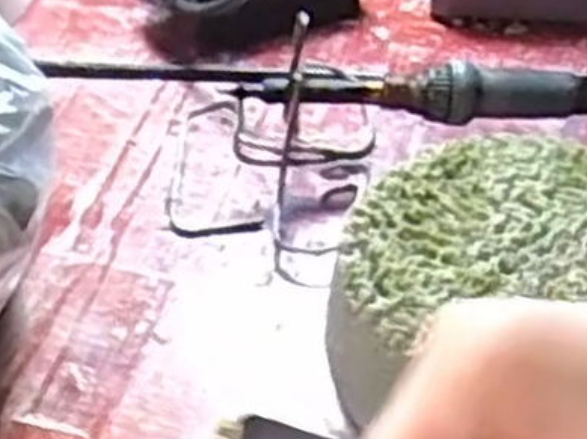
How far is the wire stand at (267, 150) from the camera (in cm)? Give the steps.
Edge pixels: (303, 15), (212, 239)
Actual span ≈ 8.8 cm
Span in pixels = √((303 − 212)² + (239 − 15)²) = 242 px
Focal length ≈ 1040 px
Distance from the camera = focal length × actual span ÷ span in pixels = 1040 × 8.8 ÷ 242 = 37.8 cm
